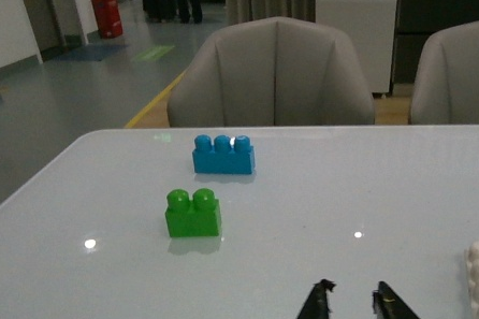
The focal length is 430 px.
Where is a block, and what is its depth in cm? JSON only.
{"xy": [222, 157], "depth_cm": 68.8}
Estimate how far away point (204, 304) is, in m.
0.449
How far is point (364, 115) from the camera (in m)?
0.965
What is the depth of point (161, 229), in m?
0.571
